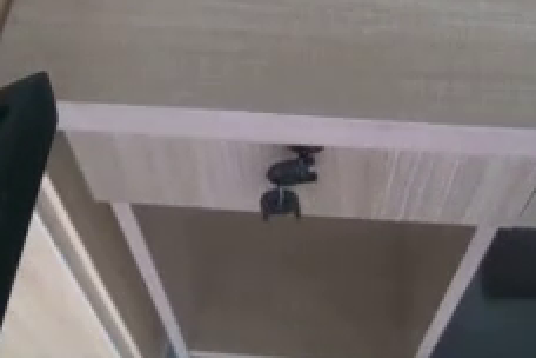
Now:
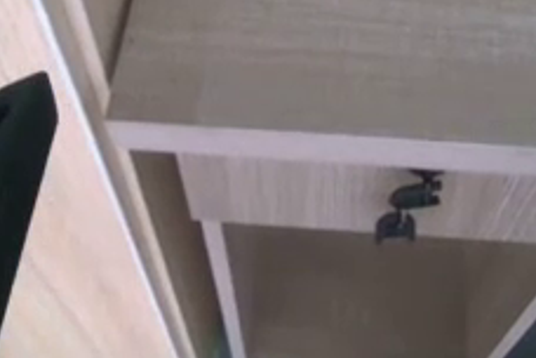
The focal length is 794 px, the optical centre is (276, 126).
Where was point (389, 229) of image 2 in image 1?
[272, 206]
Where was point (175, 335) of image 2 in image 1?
[107, 322]
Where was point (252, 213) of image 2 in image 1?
[151, 192]
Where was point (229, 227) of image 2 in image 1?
[138, 209]
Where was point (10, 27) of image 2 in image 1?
out of view
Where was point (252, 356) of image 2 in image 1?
[193, 345]
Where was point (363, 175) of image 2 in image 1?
[245, 152]
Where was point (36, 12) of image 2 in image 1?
out of view
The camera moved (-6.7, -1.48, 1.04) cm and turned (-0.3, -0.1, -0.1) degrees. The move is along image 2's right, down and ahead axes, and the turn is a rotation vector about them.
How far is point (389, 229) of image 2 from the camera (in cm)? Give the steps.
Match in image 1: (272, 206)
Lens distortion: small
With the camera's turn undone = (272, 206) rotated by (0.3, 0.1, 0.1) degrees = (273, 202)
Shift in x = 273 - 389 = -116 px
Pixels from centre = 273 - 276 = -3 px
Depth = (focal length · move right - pixels from centre · move ahead) / shift = (794 · (-6.7) - (-3) · 1.04) / (-116) = (-5319.8 - (-3.12)) / (-116) = -5316.68 / (-116) = 45.8 cm
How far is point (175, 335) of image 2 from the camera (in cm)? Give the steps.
Match in image 1: (107, 322)
Lens distortion: small
With the camera's turn undone = (107, 322) rotated by (0.3, 0.1, 0.1) degrees = (108, 317)
Shift in x = 108 - 175 = -67 px
Pixels from centre = 108 - 276 = -168 px
Depth = (focal length · move right - pixels from centre · move ahead) / shift = (794 · (-6.7) - (-168) · 1.04) / (-67) = (-5319.8 - (-174.72)) / (-67) = -5145.08 / (-67) = 76.8 cm
